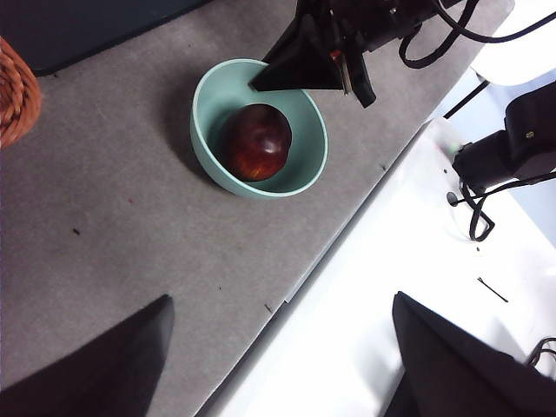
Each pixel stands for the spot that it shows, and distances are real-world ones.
the point at 524,161–the point at 257,395 distance ... 35.9 centimetres.
d_depth(the point at 524,161, the point at 32,18) ... 12.7 centimetres.
the point at 515,301 camera distance ... 50.5 centimetres.
Euclidean distance the point at 255,62 to the point at 32,18 ... 17.1 centimetres.
more remote of the point at 527,255 and the point at 257,395 ... The point at 527,255.
